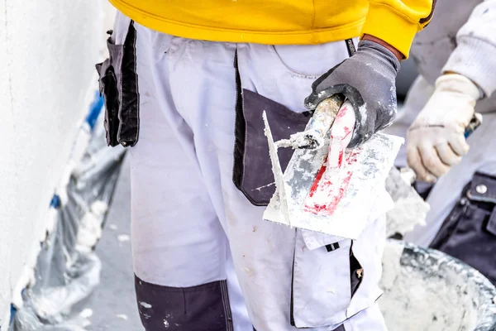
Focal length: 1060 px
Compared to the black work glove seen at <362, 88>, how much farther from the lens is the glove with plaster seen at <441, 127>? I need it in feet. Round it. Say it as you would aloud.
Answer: two feet
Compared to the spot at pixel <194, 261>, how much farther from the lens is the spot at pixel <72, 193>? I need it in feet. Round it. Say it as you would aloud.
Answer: two feet
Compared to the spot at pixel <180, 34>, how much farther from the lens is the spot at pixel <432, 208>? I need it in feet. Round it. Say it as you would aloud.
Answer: two feet
